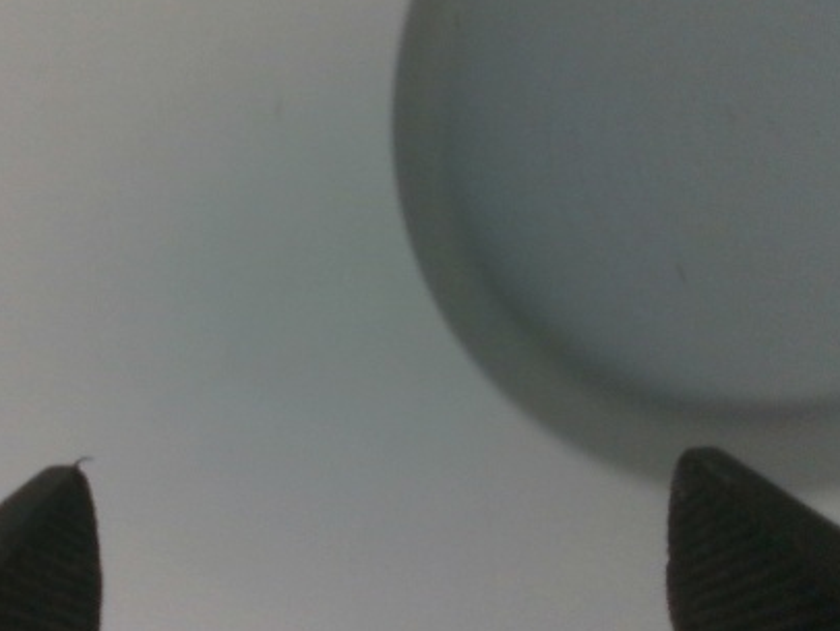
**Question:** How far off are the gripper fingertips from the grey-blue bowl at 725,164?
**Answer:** About 16.8 cm

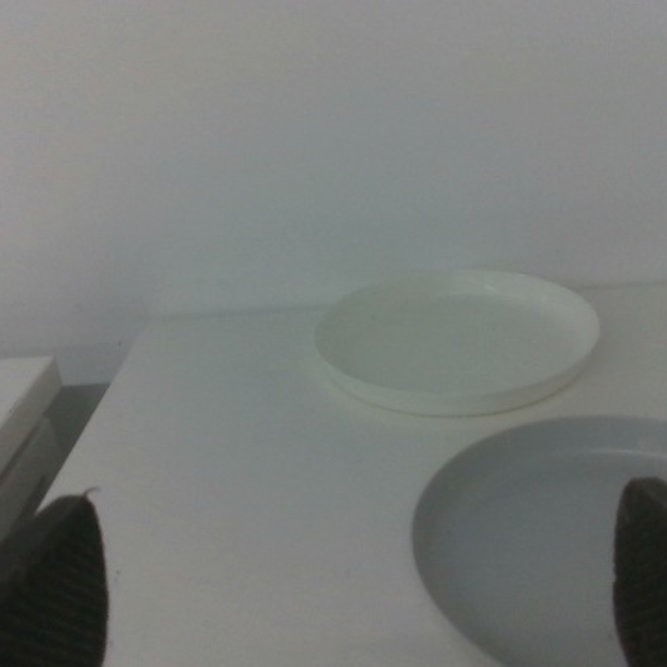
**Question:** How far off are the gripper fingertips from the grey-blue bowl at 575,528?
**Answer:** About 30.7 cm

